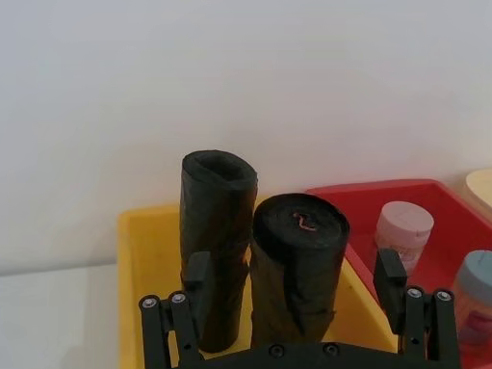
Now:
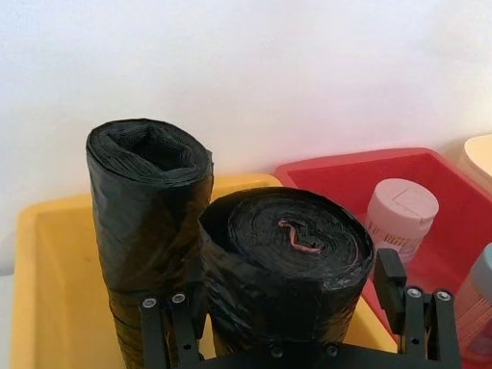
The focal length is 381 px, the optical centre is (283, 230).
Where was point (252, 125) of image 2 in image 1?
[286, 158]
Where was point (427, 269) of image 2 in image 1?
[431, 280]
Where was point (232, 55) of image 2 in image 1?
[273, 107]
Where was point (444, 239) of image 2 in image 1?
[447, 256]
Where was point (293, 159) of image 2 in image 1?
[317, 185]
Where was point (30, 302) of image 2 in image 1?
[129, 274]
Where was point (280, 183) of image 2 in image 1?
hidden
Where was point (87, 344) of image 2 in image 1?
hidden
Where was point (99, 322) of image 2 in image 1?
hidden
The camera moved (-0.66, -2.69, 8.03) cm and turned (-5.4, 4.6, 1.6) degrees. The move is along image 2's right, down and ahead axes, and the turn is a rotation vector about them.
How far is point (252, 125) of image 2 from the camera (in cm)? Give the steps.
In image 1: (286, 158)
Lens distortion: small
With the camera's turn undone = (286, 158) rotated by (5.4, -4.6, -1.6) degrees = (252, 120)
Shift in y = 120 - 125 = -5 px, too small to triangulate
Depth by eye: about 29.1 cm
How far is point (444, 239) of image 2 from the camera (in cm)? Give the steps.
In image 1: (447, 256)
Lens distortion: small
With the camera's turn undone = (447, 256) rotated by (5.4, -4.6, -1.6) degrees = (412, 216)
Shift in x = 412 - 444 = -32 px
Pixels from centre = 412 - 283 = 129 px
Depth = (focal length * move right - pixels from centre * move ahead) / shift = (381 * (-0.66) - 129 * 8.03) / (-32) = (-251.46 - 1035.87) / (-32) = -1287.33 / (-32) = 40.2 cm
